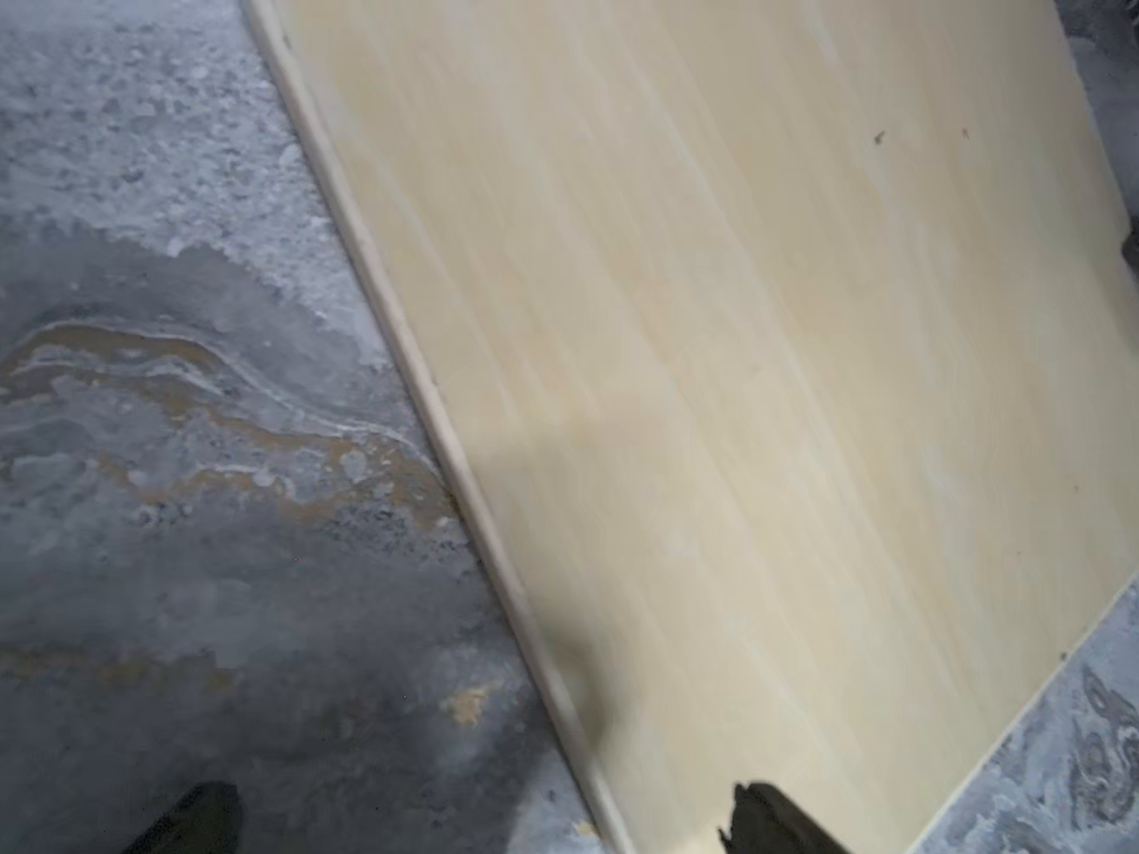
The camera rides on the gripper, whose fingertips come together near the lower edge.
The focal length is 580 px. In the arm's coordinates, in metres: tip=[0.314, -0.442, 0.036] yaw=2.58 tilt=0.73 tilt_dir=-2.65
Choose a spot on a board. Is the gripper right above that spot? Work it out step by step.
Board: at (782, 342)
Where the gripper would land: (449, 787)
Offset right in the picture ≈ 0.092 m
Offset up in the picture ≈ 0.097 m
Picture right, in the arm's axes = (cos(yaw), sin(yaw)) = (cos(2.58), sin(2.58)) = (-0.846, 0.533)
Picture up, in the arm's axes = (-sin(yaw), cos(yaw)) = (-0.533, -0.846)
Move = offset right × picture right + offset up × picture up = 0.092 × (-0.846, 0.533) + 0.097 × (-0.533, -0.846) = (-0.130, -0.033) m
Target = tip + move = (0.314, -0.442) + (-0.130, -0.033) = (0.184, -0.475) m
Distance to move = √((-0.130)² + (-0.033)²) = 0.134 m
Lined up (within 0.02 m)? 0.134 ≥ 0.02, so no
